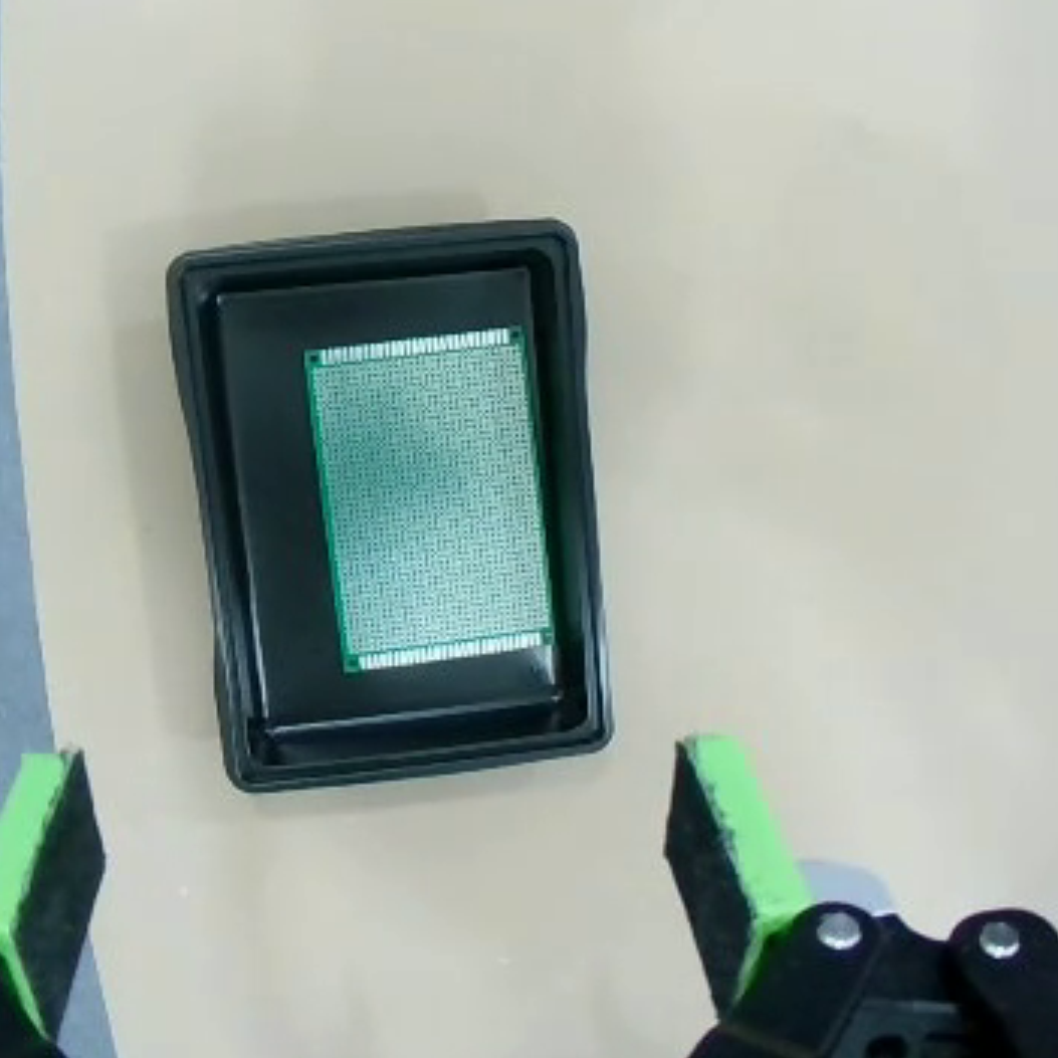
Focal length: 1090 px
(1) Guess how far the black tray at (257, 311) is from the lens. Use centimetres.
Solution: 38.3
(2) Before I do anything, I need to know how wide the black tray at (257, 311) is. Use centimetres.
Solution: 13.2
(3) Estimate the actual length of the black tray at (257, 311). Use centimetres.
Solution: 19.0
